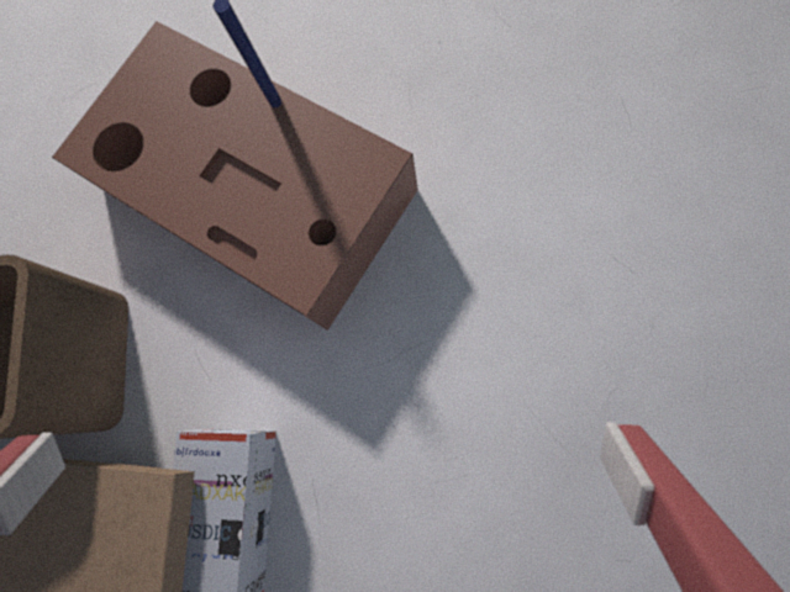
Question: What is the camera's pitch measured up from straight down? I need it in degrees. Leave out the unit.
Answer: 14

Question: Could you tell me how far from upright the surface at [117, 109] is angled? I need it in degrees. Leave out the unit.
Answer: 90

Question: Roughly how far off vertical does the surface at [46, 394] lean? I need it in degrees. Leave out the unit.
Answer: 0

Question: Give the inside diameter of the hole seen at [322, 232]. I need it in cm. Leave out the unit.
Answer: 1.2

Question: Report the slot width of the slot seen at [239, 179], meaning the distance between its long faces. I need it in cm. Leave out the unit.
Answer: 1.6

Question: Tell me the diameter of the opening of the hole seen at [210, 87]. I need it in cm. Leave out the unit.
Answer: 2.1

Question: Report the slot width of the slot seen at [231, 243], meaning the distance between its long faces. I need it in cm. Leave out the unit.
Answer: 0.7

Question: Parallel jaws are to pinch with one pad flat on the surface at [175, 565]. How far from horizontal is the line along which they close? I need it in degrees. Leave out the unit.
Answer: 18

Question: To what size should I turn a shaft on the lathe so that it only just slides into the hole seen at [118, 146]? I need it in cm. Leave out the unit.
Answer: 2.5

